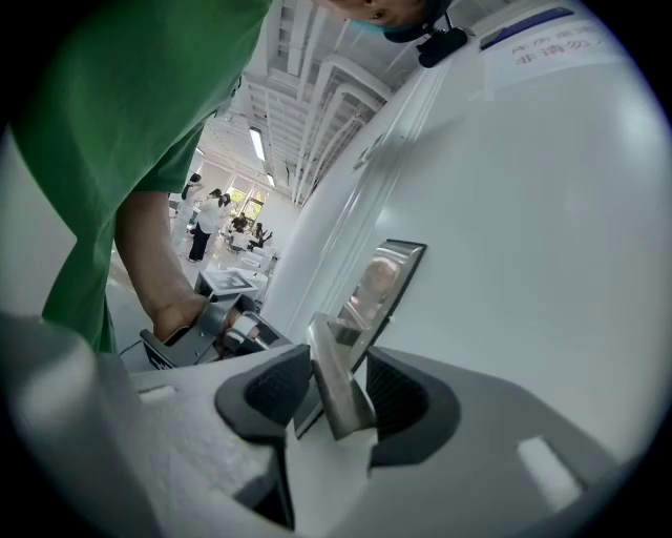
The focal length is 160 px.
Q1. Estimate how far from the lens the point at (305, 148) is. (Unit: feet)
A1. Somewhere near 4.4 ft.

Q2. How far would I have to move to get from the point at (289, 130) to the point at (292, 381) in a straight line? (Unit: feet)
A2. The distance is about 6.9 ft.

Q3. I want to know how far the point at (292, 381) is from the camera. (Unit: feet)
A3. Somewhere near 0.3 ft.

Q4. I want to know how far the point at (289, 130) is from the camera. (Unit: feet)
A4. That's 4.5 ft.

